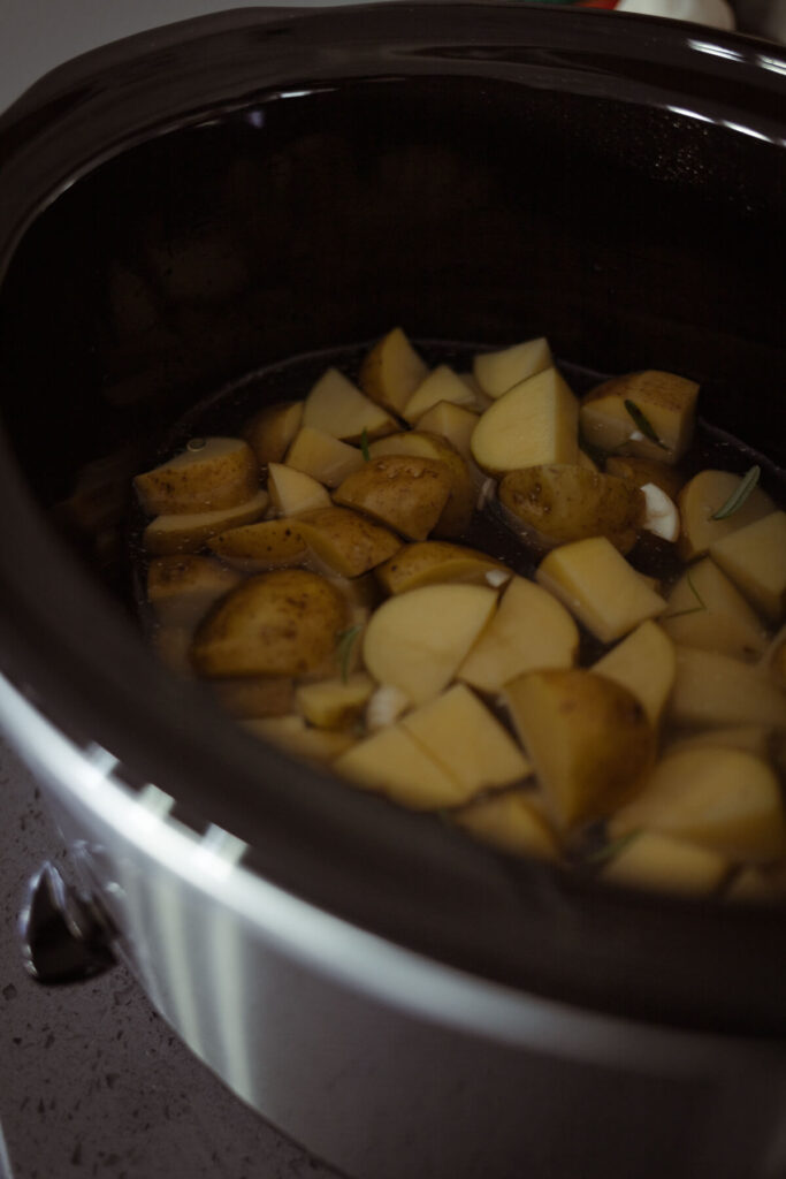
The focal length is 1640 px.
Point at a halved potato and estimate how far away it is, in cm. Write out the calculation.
Location: (581, 739)
Opposite edges: (539, 671), (620, 803)
Apparent size = sqrt((620 - 539)^2 + (803 - 671)^2) = 155 px
Actual size: about 4.3 cm
Depth = focal length * actual size / apparent size = 1640 * 4.3 / 155 = 45.5 cm
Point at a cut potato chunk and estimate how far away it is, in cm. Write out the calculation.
Location: (272, 626)
Opposite edges: (191, 654), (344, 600)
Apparent size = sqrt((344 - 191)^2 + (654 - 600)^2) = 162 px
Actual size: about 5.0 cm
Depth = focal length * actual size / apparent size = 1640 * 5.0 / 162 = 50.6 cm
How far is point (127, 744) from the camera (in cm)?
36.7
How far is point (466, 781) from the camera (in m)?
0.44
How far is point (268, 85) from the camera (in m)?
0.55
